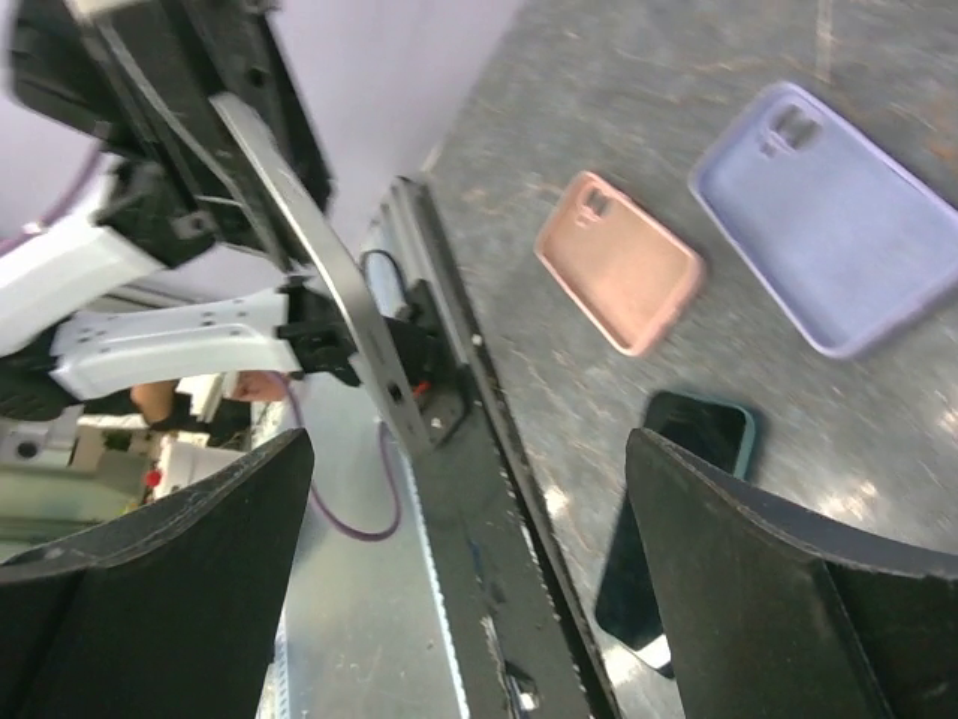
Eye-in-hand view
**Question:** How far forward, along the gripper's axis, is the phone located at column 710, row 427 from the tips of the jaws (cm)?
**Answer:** I'd say 9.2 cm.

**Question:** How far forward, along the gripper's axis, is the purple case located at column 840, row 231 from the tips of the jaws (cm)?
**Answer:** I'd say 15.2 cm.

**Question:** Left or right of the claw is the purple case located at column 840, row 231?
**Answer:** Pretty sure it's right.

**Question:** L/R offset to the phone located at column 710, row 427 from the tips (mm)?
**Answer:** Just about 126 mm to the right.

